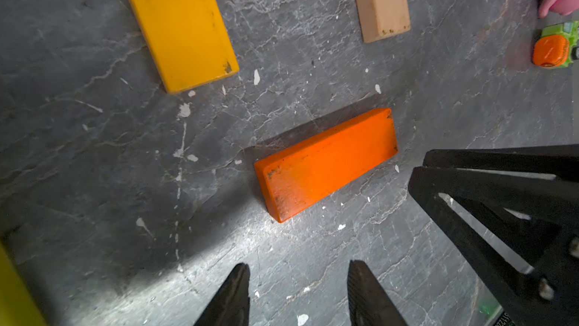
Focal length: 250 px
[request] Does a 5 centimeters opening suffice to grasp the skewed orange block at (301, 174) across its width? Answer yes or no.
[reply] yes
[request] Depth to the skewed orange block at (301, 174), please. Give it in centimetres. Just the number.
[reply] 12.2
